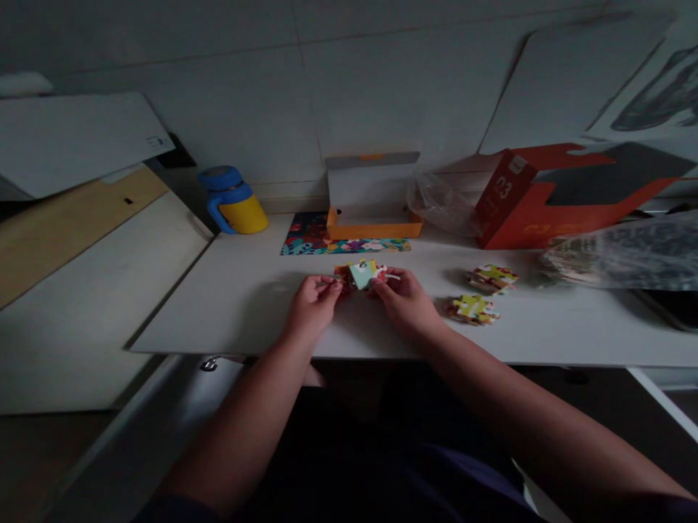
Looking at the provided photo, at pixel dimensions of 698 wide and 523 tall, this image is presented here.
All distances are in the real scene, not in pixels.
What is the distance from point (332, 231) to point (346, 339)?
332 mm

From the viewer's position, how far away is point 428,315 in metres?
0.318

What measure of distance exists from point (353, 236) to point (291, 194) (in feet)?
0.863

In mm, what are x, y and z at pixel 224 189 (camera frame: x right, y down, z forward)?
(-283, -216, 493)

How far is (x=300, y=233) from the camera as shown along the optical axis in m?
0.597

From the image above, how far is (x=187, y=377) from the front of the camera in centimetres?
47.0

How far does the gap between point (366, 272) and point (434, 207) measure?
0.220 meters

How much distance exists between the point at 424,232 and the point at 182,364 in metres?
0.643

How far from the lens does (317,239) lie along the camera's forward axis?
571mm

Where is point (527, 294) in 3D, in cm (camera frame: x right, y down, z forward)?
(33.3, 8.1, 43.6)

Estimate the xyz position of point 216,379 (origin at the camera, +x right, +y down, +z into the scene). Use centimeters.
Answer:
(-32.9, 38.5, 54.8)

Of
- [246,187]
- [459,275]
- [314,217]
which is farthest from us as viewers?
[314,217]

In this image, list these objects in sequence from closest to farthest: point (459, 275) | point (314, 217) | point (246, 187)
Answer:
point (459, 275), point (246, 187), point (314, 217)

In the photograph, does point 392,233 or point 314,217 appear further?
point 314,217

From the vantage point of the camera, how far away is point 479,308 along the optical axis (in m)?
0.377

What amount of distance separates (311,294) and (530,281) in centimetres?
42.0

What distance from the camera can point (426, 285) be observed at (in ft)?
1.461

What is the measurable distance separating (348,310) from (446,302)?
176 mm

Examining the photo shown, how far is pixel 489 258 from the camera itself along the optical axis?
49.1 centimetres

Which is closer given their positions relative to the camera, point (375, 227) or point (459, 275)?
point (459, 275)

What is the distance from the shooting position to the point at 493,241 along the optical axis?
48.8cm

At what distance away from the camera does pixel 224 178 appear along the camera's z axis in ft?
1.582
